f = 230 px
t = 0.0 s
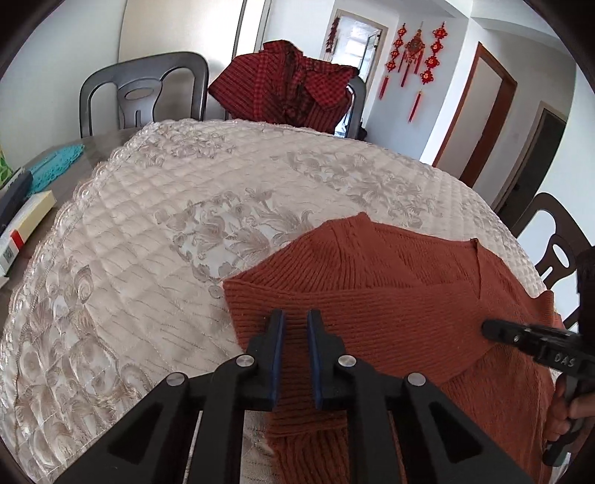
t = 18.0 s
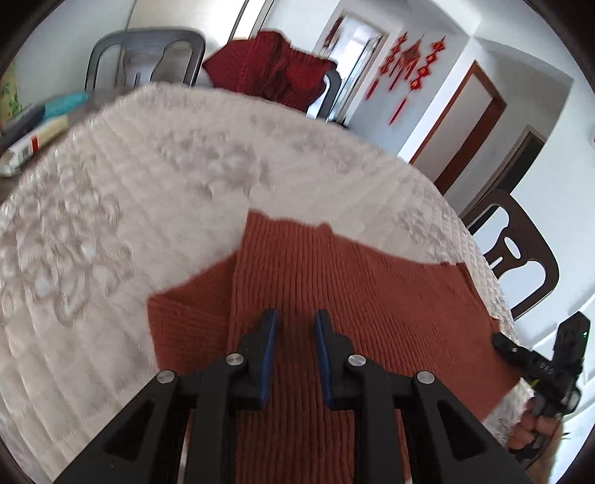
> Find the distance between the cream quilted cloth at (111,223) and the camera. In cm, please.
12.8 cm
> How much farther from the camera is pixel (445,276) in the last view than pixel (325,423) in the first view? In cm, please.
14.3 cm
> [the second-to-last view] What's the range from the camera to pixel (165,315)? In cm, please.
12.1 cm
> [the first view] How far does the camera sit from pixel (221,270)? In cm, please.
15.3 cm
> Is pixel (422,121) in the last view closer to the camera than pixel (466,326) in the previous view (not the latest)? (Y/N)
N
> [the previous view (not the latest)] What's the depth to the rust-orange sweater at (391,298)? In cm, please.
14.8 cm
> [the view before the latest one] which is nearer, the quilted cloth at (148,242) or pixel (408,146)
the quilted cloth at (148,242)
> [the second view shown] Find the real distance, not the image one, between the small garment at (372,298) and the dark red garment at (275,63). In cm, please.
73.9 cm
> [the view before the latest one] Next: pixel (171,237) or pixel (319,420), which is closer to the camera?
pixel (319,420)
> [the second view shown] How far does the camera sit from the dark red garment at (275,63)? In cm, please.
52.8 cm
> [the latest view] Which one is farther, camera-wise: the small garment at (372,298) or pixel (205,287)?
the small garment at (372,298)
